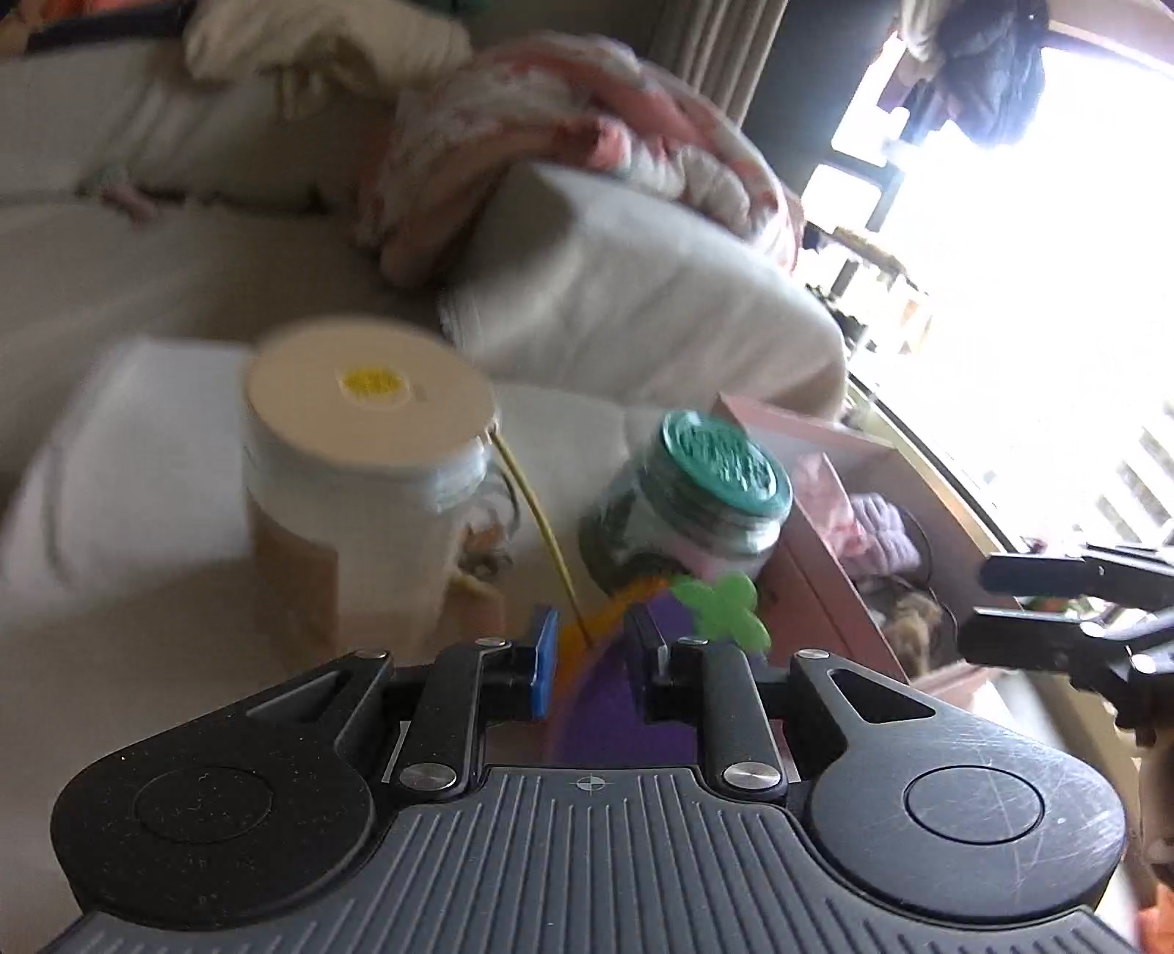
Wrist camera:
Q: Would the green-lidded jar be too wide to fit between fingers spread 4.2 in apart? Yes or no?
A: No
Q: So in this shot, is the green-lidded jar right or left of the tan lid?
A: Right
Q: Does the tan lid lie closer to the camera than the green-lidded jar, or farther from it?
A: Closer
